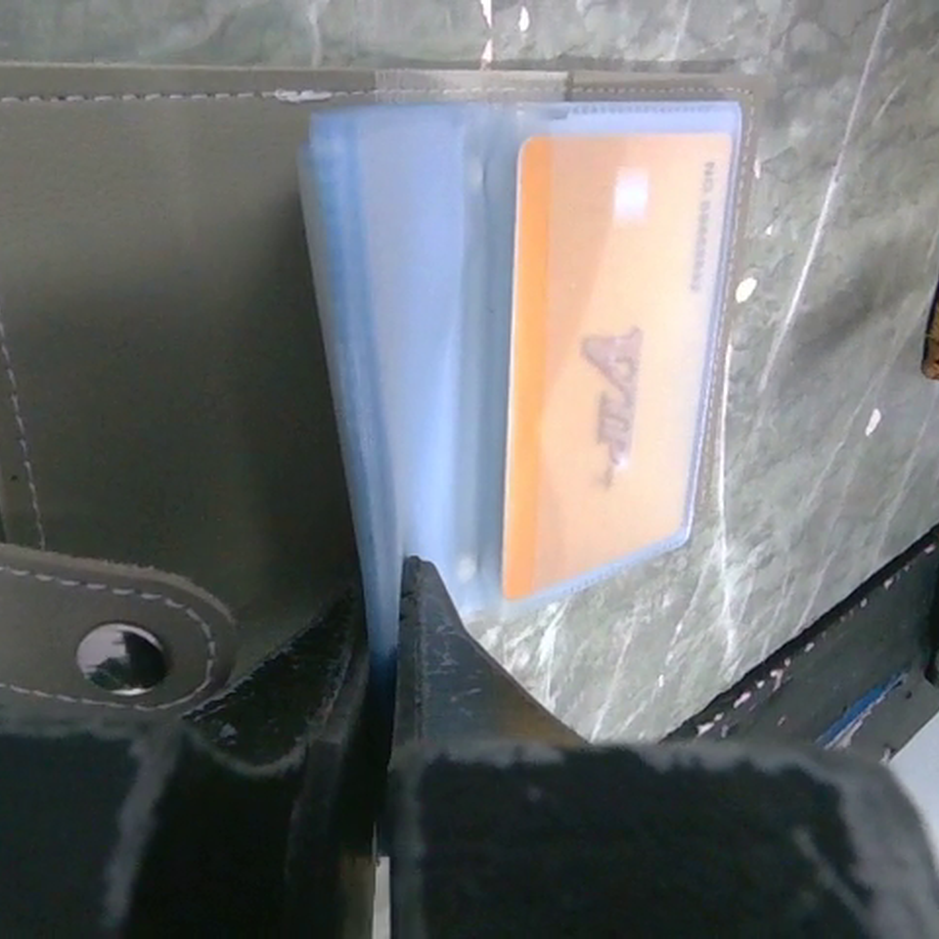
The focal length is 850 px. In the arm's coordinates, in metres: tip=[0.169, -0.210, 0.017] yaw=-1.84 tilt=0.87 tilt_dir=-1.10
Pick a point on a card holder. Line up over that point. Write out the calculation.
Card holder: pixel (151, 517)
Going straight down, the gripper lands at: (368, 556)
Error right in the picture ≈ -0.042 m
Error up in the picture ≈ 0.020 m
Picture right, in the arm's axes = (cos(yaw), sin(yaw)) = (cos(-1.84), sin(-1.84)) = (-0.266, -0.964)
Picture up, in the arm's axes = (-sin(yaw), cos(yaw)) = (0.964, -0.266)
Move = error right · picture right + error up · picture up = -0.042 · (-0.266, -0.964) + 0.020 · (0.964, -0.266) = (0.030, 0.035) m
Target = tip + move = (0.169, -0.210) + (0.030, 0.035) = (0.199, -0.175) m
Distance to move = √(0.030² + 0.035²) = 0.046 m
Lined up to begin with (within 0.02 m)? 0.046 ≥ 0.02, so no
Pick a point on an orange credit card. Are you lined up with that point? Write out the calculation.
Orange credit card: pixel (623, 194)
Going straight down, the gripper lands at: (368, 556)
Error right in the picture ≈ 0.045 m
Error up in the picture ≈ 0.063 m
Picture right, in the arm's axes = (cos(yaw), sin(yaw)) = (cos(-1.84), sin(-1.84)) = (-0.266, -0.964)
Picture up, in the arm's axes = (-sin(yaw), cos(yaw)) = (0.964, -0.266)
Move = error right · picture right + error up · picture up = 0.045 · (-0.266, -0.964) + 0.063 · (0.964, -0.266) = (0.049, -0.060) m
Target = tip + move = (0.169, -0.210) + (0.049, -0.060) = (0.218, -0.270) m
Distance to move = √(0.049² + (-0.060)²) = 0.077 m
Lined up (within 0.02 m)? 0.077 ≥ 0.02, so no
